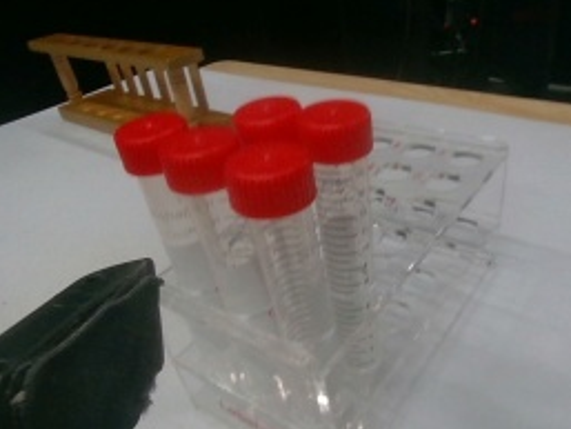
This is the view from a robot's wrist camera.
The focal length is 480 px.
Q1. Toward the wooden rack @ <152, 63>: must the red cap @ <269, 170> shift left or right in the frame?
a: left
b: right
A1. a: left

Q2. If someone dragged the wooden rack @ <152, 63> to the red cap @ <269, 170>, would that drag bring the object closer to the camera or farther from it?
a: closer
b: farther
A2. a: closer

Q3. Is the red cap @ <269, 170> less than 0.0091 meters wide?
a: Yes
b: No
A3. b: No

